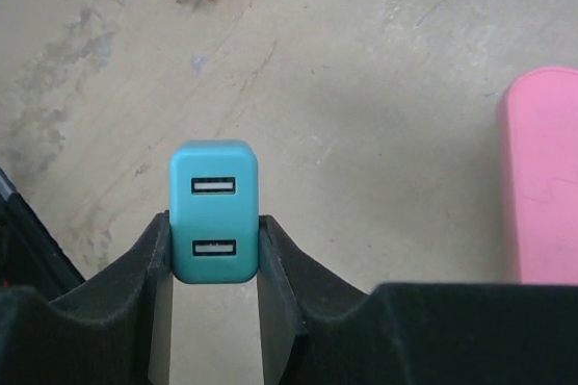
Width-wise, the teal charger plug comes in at 2.5 centimetres.
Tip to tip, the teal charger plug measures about 3.9 centimetres.
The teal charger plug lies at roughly 12.7 centimetres from the camera.
